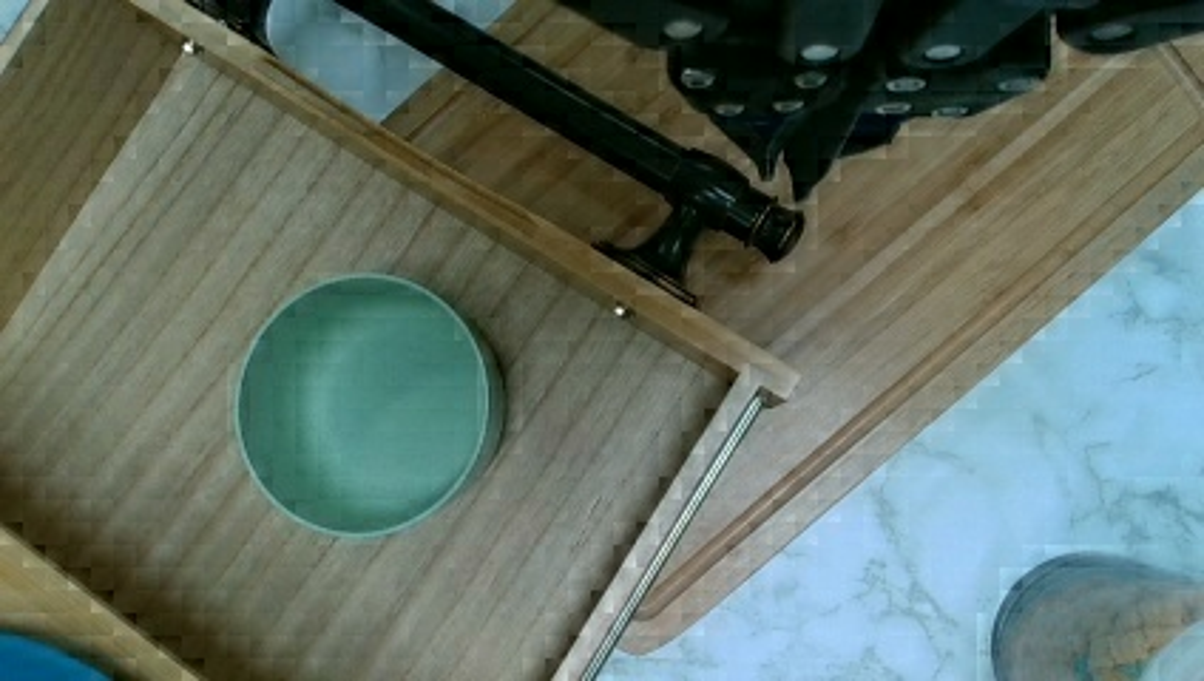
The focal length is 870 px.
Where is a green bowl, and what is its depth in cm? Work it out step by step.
Pixel: (367, 407)
Opposite edges: (293, 298), (433, 508)
Apparent span = sqrt((433 - 293)**2 + (508 - 298)**2) = 252 px
True span ~ 11.6 cm
Distance from the camera = focal length * true span / apparent span = 870 * 11.6 / 252 = 40.0 cm
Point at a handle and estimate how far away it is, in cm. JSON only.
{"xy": [569, 109], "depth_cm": 37.8}
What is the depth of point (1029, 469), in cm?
41.0
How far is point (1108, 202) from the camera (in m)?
0.417
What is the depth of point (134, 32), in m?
0.439
